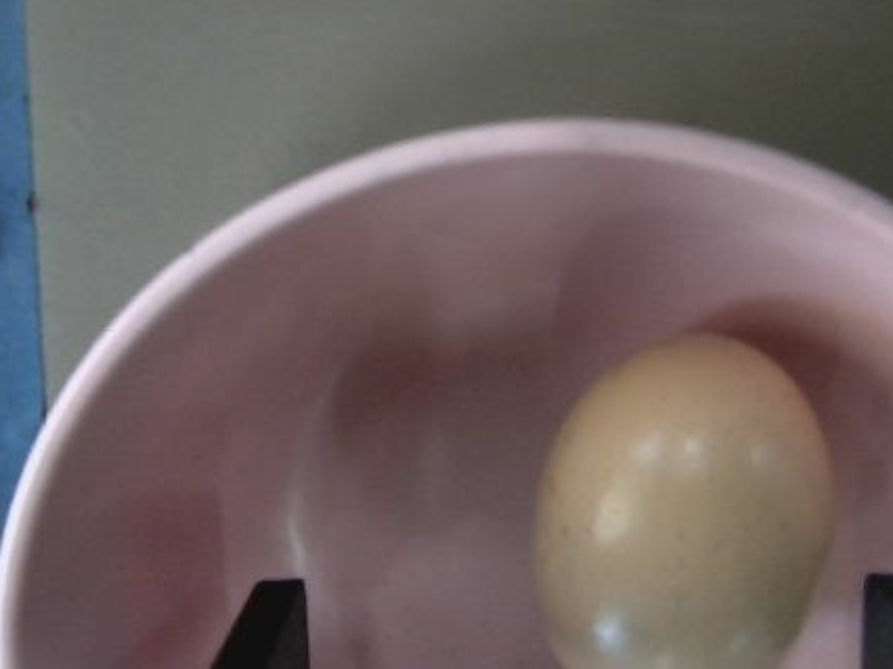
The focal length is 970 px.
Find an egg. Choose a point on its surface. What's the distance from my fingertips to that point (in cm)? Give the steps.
Where the fingertips would meet: pixel (579, 605), depth ~ 16.0 cm
Egg: pixel (688, 485), depth ~ 13.0 cm
Forward = object depth - fingertip depth = 13.0 - 16.0 = -3.0 cm
Right of the fingertips ~ 1.2 cm
Down from the fingertips ~ -2.7 cm
Total distance = sqrt(forward**2 + right**2 + down**2) = sqrt((-3.0)**2 + 1.2**2 + (-2.7)**2) = 4.2 cm
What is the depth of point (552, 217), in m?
0.12
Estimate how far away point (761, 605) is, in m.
0.13
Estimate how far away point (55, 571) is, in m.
0.12
